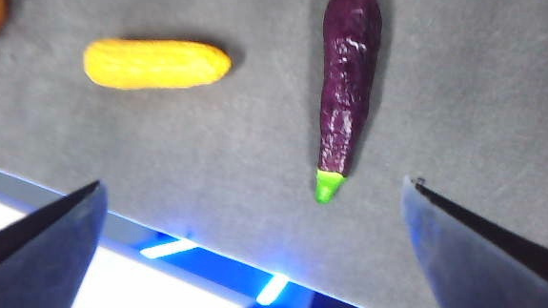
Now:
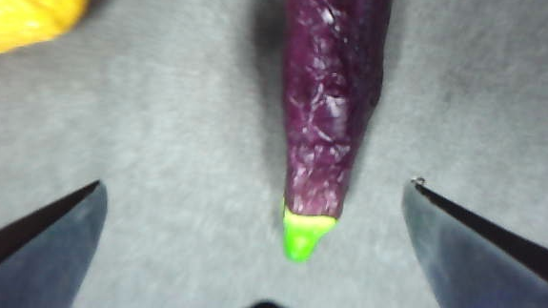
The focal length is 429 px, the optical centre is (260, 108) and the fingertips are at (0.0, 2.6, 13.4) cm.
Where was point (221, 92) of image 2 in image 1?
[289, 115]
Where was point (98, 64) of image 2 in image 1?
[228, 98]
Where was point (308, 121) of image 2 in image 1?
[331, 121]
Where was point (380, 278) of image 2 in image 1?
[367, 220]
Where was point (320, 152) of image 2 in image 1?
[336, 137]
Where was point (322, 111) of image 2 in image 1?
[338, 117]
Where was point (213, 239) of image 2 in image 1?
[277, 194]
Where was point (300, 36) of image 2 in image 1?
[329, 83]
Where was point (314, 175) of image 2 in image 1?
[333, 150]
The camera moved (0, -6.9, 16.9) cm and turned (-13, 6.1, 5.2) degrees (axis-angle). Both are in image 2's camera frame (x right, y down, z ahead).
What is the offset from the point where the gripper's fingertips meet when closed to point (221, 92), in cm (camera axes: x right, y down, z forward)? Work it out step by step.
In image 1: (289, 115)
Lens distortion: small
Corrected for the turn = (289, 115) rotated by (13, -6.1, -5.2) degrees = (239, 16)
Parallax in y = 16 - 92 = -76 px
Pixels from centre = 16 - 108 = -92 px
Depth = (focal length * move down - pixels from centre * move ahead) / parallax = (429 * (-6.9) - (-92) * 16.9) / (-76) = (-2960.1 - (-1554.8)) / (-76) = -1405.3 / (-76) = 18.5 cm
Right of the camera = (x - centre x) * depth / focal length = (221 - 260) * 18.5 / 429 = -1.7 cm
Down from the camera = (y - centre y) * depth / focal length = (92 - 108) * 18.5 / 429 = -0.7 cm
Offset = (right, down, depth) - fingertips = (-1.7, -0.7, 18.5) - (0.0, 2.6, 13.4) = (-1.7, -3.3, 5.1) cm
Between the fingers? no
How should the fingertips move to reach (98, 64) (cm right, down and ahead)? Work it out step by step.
In image 1: (228, 98)
Lens distortion: small
Corrected for the turn = (228, 98) rotated by (13, -6.1, -5.2) degrees = (174, 3)
Parallax in x = 174 - 98 = 76 px
Pixels from centre = 174 - 260 = -86 px
Depth = (focal length * move right - pixels from centre * move ahead) / parallax = (429 * 0 - (-86) * 16.9) / 76 = (0 - (-1453.4)) / 76 = 1453.4 / 76 = 19.1 cm
Right of the camera = (x - centre x) * depth / focal length = (98 - 260) * 19.1 / 429 = -7.2 cm
Down from the camera = (y - centre y) * depth / focal length = (64 - 108) * 19.1 / 429 = -2.0 cm
Offset = (right, down, depth) - fingertips = (-7.2, -2.0, 19.1) - (0.0, 2.6, 13.4) = (-7.2, -4.6, 5.7) cm
Between the fingers? no
